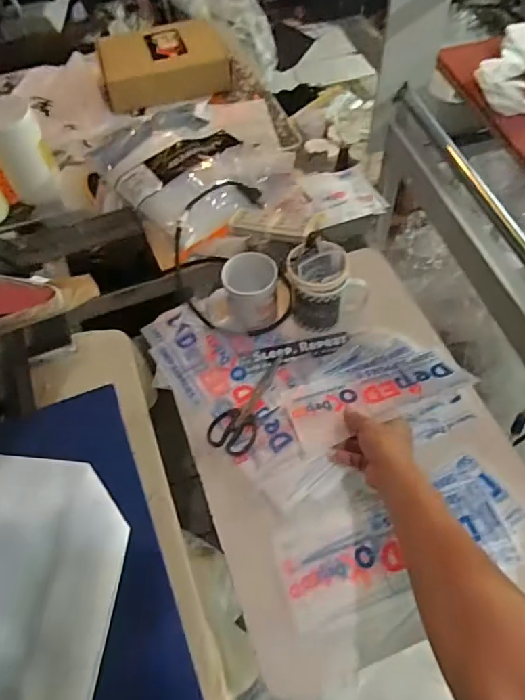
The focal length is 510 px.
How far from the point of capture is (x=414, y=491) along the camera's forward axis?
0.480 metres

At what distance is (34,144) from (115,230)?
190 millimetres

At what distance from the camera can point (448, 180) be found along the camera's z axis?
0.977 m

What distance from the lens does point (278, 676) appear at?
56.1cm

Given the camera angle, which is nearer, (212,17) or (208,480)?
(208,480)

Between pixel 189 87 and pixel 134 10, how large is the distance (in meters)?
1.292

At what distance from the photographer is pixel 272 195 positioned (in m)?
0.938

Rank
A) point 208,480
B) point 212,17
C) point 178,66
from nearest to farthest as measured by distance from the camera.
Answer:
point 208,480 → point 178,66 → point 212,17

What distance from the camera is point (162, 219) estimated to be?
0.888 meters

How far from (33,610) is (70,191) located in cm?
72.9

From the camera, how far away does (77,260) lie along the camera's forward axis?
50.47 inches

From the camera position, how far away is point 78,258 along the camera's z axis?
1288 mm

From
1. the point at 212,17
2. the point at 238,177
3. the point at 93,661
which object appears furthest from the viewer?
the point at 212,17

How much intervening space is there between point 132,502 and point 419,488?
0.289 meters

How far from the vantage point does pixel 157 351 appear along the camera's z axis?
0.777 meters

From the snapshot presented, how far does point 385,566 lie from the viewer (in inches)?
23.70

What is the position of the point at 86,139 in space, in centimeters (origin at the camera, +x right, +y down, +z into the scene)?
(-35.3, -42.2, 102.4)

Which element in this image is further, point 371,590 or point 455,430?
point 455,430

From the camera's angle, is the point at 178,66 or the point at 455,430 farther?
the point at 178,66

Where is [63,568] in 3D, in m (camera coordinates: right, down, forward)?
(-0.191, 0.210, 0.491)

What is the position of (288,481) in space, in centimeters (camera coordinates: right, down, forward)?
(3.3, 16.6, 64.3)

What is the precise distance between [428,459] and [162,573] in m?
0.365

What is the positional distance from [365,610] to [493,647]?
24.0 cm
